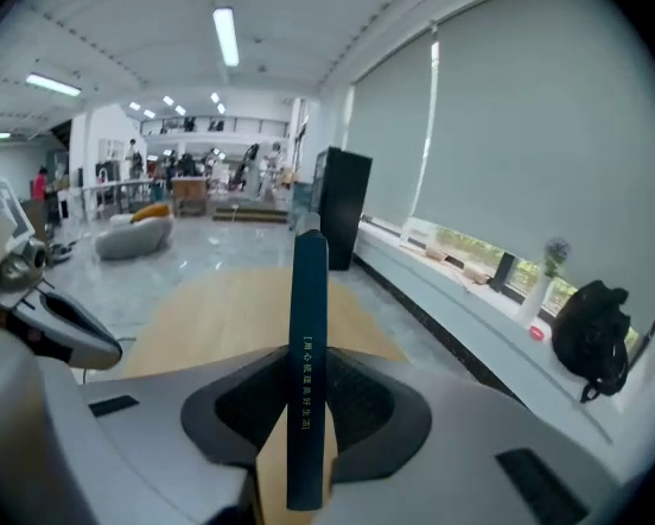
Judging by depth only, is the spot at pixel (x=304, y=190) nearer to the viewer than the slim packet at (x=309, y=353)?
no
How much deeper does the spot at pixel (x=355, y=212) sit in the image than the spot at pixel (x=417, y=273)?
33 cm
From where this photo was taken, how far away is the spot at pixel (x=258, y=278)?
48 cm
